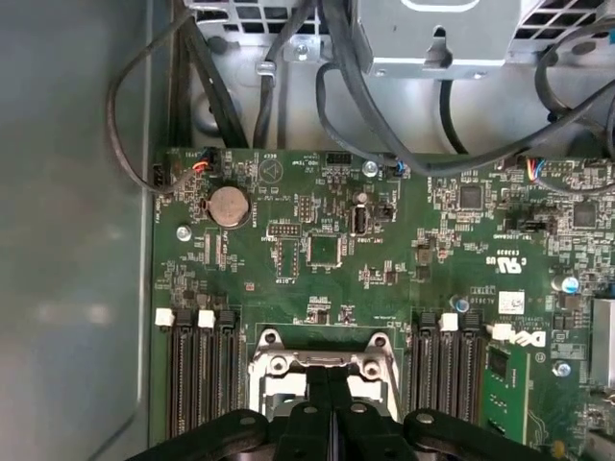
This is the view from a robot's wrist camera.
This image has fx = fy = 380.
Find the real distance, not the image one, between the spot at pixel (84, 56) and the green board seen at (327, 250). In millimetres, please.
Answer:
Approximately 131 mm.
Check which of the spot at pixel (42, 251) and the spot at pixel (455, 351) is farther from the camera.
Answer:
The spot at pixel (455, 351).
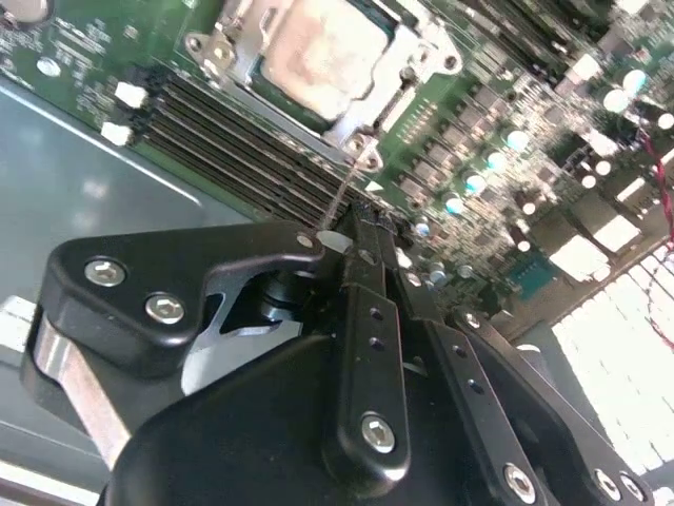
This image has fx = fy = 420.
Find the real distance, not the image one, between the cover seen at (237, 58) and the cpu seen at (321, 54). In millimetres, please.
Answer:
Approximately 36 mm.
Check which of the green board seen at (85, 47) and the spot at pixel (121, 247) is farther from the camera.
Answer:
The green board seen at (85, 47).
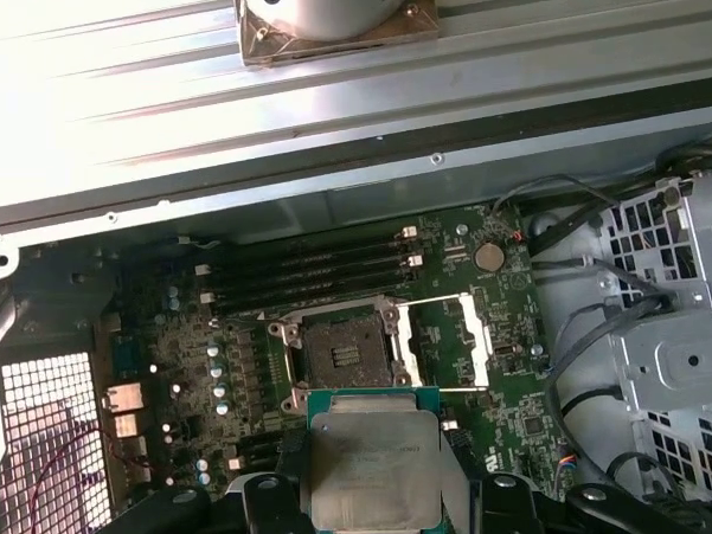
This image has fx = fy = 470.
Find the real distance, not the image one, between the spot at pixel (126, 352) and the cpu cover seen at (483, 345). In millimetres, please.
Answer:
Approximately 255 mm.
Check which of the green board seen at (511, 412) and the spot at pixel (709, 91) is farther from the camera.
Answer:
The green board seen at (511, 412).
